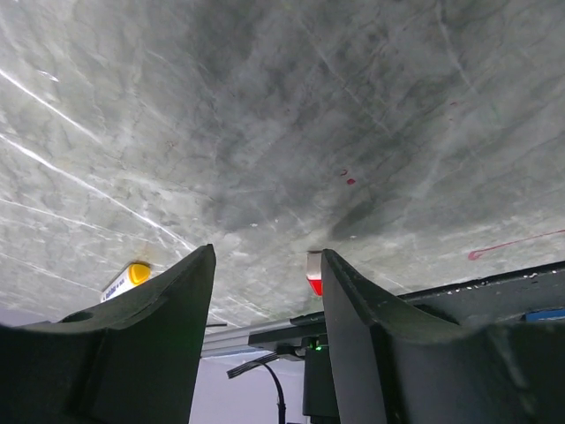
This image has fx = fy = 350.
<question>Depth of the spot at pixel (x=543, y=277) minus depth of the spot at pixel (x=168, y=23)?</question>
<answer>9.6 cm</answer>
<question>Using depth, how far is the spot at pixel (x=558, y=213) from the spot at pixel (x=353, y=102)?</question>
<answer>9.4 cm</answer>
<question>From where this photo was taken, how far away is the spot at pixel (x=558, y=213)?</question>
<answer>12.5 cm</answer>
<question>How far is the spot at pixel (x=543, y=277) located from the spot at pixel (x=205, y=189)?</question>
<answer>17.0 cm</answer>
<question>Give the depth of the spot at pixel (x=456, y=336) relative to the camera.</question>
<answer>4.0 cm</answer>
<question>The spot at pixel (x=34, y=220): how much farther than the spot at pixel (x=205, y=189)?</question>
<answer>3.7 cm</answer>
